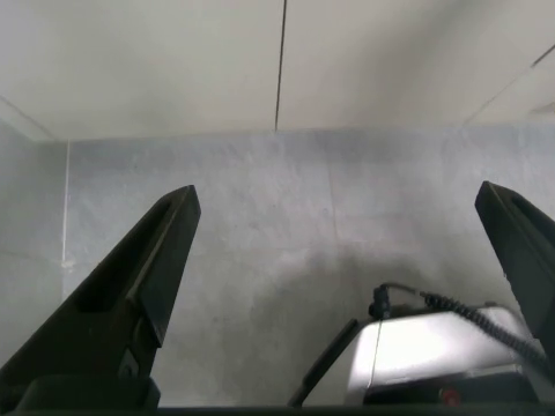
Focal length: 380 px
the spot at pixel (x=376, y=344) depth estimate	21.4 inches
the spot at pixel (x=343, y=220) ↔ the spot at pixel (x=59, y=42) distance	22.4 inches
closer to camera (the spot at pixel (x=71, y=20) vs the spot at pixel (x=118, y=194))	the spot at pixel (x=71, y=20)
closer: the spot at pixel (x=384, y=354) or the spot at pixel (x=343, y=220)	the spot at pixel (x=384, y=354)
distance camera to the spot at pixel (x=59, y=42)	17.6 inches
